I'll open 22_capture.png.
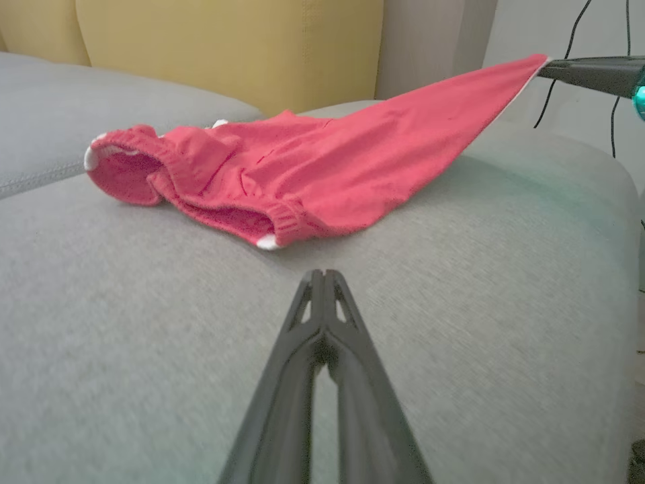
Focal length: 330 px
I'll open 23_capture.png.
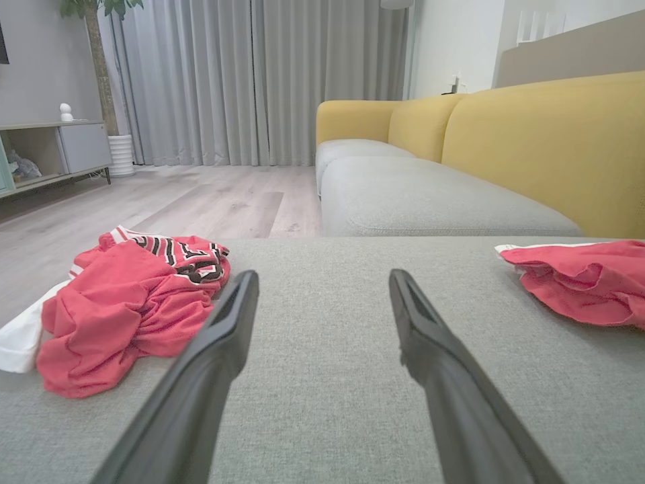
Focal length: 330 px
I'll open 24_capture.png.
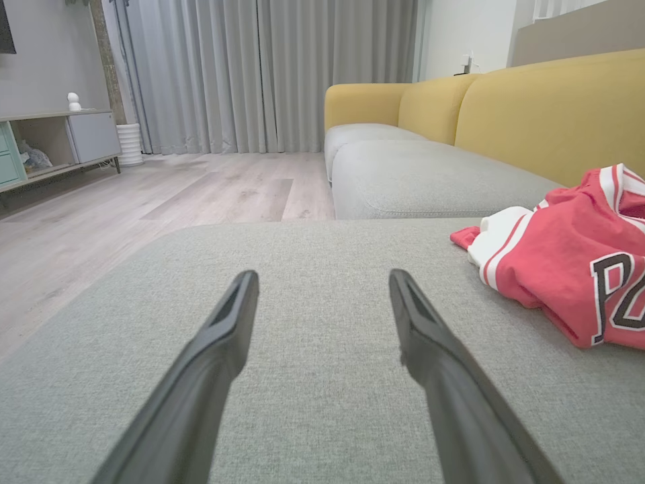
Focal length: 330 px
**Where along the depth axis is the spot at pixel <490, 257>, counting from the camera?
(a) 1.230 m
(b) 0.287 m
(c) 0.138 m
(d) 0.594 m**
b

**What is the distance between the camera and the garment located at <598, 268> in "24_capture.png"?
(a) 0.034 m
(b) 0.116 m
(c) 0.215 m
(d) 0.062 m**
c

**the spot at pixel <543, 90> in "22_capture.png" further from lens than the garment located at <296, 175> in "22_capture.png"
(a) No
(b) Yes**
b

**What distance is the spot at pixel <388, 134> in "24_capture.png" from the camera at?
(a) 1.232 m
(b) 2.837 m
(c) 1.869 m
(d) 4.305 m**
c

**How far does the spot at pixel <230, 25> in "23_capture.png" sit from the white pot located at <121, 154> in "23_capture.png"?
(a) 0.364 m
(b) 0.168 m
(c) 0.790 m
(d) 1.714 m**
d

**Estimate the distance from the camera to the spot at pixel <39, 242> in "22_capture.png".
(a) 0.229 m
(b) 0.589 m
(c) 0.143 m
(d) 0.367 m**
a

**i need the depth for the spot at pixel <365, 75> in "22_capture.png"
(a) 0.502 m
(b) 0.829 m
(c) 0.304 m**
b

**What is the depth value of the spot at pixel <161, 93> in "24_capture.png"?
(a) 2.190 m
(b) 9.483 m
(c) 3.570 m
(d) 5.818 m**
c

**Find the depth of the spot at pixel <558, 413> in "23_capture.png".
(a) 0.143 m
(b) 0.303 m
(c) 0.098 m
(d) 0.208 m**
d

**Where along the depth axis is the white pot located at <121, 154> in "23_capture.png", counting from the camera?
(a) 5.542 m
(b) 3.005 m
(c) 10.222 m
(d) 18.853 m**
b

